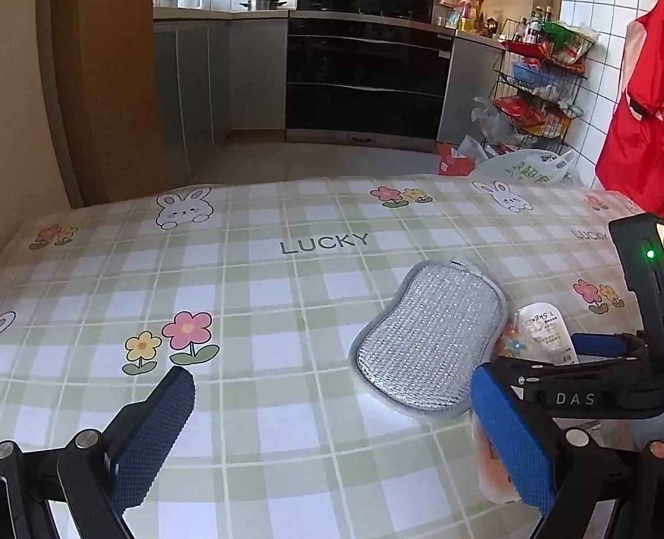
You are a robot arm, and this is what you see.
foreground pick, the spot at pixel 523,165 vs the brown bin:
Not in this picture.
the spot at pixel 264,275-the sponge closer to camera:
sponge
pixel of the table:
276,482
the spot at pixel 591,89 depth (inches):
40.7
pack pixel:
544,338
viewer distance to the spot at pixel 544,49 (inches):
39.5
